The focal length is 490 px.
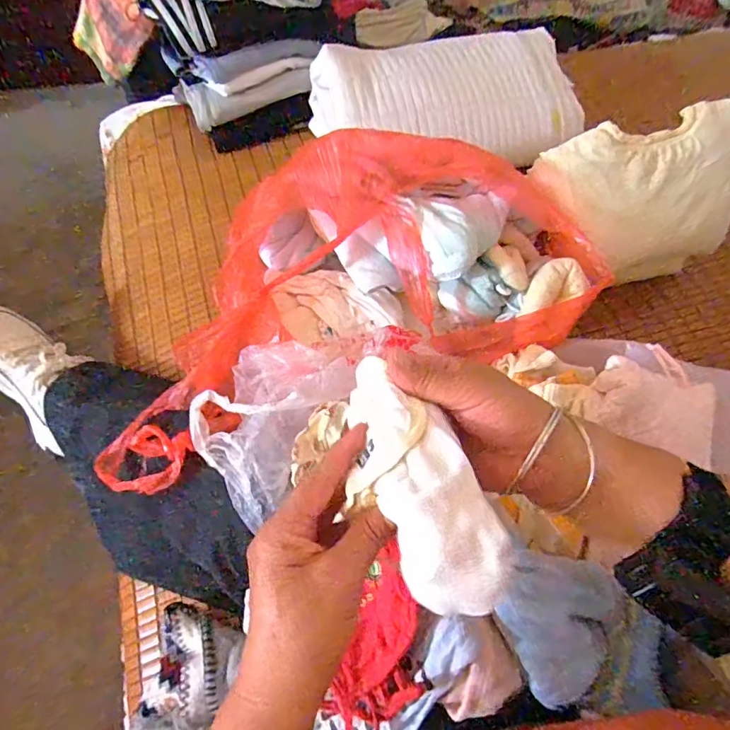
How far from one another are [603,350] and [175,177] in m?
0.75

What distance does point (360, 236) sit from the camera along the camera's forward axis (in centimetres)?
55.1

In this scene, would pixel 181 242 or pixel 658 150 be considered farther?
pixel 181 242

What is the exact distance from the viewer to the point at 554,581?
0.34 metres

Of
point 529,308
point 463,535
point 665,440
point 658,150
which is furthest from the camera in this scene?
point 658,150

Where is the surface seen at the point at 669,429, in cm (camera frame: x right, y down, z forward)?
(26.4, 5.6, 42.3)

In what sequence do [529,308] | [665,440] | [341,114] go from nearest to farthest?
[665,440]
[529,308]
[341,114]

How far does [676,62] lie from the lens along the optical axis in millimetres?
1282

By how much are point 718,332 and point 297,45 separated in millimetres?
820

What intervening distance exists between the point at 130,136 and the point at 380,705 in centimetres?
103.3

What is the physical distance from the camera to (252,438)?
41.2 centimetres

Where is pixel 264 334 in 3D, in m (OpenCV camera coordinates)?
(-0.111, -0.033, 0.543)

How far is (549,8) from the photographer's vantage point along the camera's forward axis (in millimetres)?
1219

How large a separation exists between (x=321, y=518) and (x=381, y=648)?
15.2 centimetres

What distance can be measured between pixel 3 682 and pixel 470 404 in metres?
1.32

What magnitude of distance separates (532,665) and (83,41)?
1.27 m

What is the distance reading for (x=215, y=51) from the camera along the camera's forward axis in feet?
2.54

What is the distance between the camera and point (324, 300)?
23.28 inches

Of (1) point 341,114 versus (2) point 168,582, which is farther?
(1) point 341,114

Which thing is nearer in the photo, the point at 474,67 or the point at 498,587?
the point at 498,587

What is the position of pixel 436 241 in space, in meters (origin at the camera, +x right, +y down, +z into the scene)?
(0.074, -0.129, 0.511)

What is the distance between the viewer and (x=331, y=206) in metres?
0.54
